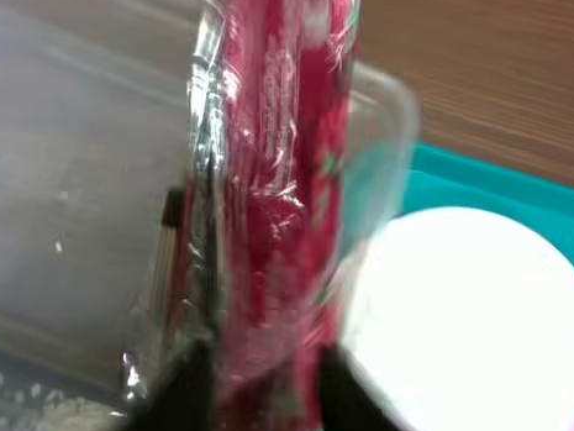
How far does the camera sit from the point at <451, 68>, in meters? around 0.298 meters
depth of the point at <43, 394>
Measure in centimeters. around 23.0 centimeters
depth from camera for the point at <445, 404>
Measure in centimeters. around 25.7 centimeters
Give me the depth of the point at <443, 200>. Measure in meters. around 0.279 meters
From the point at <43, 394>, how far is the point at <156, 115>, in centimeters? around 18.6 centimeters
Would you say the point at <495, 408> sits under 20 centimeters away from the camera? no
